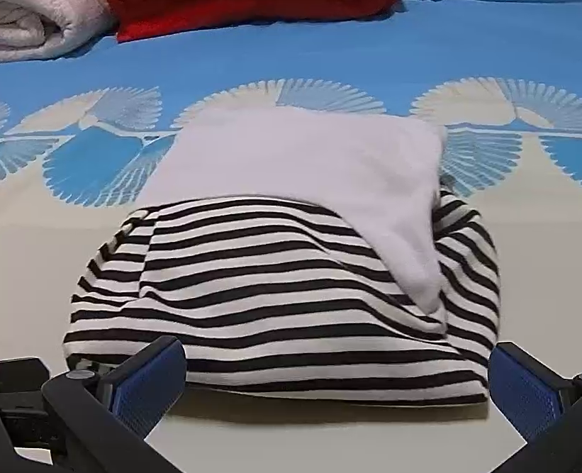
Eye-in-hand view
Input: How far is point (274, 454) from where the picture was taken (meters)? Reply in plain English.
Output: Point (274, 454) sits about 0.287 meters away.
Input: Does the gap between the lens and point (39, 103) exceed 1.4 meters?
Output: No
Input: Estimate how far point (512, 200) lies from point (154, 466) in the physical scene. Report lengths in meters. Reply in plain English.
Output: I get 0.449 meters.
